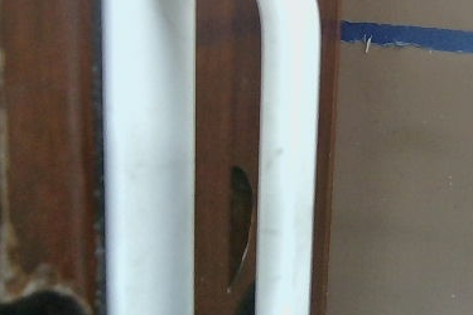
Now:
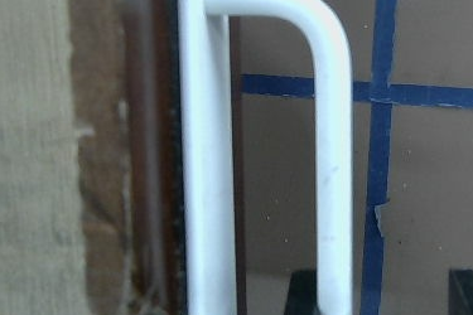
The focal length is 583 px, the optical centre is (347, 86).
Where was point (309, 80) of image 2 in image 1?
out of view
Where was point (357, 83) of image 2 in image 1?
out of view
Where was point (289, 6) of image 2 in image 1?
moved
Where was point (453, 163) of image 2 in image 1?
out of view
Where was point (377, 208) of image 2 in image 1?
out of view
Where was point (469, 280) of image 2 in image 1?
on the gripper
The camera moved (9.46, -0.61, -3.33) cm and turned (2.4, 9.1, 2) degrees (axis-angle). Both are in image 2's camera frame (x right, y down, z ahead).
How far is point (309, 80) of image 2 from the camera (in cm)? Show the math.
In image 1: out of view, so can't triangulate
Depth ≈ 28.2 cm
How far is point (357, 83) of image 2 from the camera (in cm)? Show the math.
In image 1: out of view, so can't triangulate
Depth ≈ 27.9 cm
